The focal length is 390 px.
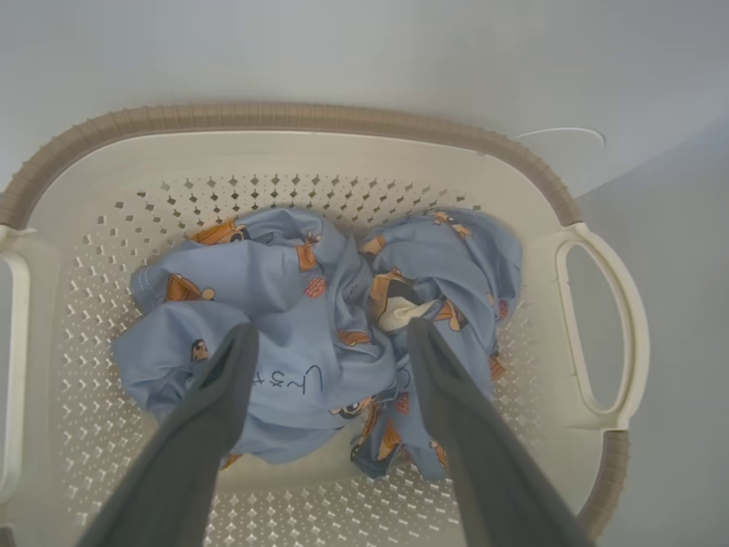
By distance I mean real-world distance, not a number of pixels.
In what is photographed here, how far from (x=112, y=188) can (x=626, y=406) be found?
27.6cm

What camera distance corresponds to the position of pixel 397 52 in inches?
6.45

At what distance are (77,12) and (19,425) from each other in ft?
0.512

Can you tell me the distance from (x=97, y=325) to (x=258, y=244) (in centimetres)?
10.1

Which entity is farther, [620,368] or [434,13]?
[620,368]

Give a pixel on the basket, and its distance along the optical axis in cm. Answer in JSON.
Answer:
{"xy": [281, 117], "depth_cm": 18.7}

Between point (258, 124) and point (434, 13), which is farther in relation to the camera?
point (258, 124)

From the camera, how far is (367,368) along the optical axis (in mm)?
228

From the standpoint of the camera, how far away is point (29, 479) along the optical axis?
14.4 centimetres

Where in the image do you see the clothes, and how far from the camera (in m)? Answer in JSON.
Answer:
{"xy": [281, 302], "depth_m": 0.229}

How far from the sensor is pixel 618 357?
0.694 feet

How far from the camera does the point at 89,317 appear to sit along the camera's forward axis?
0.655 feet

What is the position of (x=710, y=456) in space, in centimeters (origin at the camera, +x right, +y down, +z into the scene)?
(33.2, 17.5, 37.9)

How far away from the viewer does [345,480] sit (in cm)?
27.0

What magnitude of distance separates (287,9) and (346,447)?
25.4cm

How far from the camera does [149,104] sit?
17.3cm

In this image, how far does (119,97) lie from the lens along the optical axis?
0.165m

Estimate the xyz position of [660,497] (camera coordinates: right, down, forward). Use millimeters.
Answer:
(264, 199, 353)

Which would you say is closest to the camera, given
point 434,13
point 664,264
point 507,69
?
point 434,13
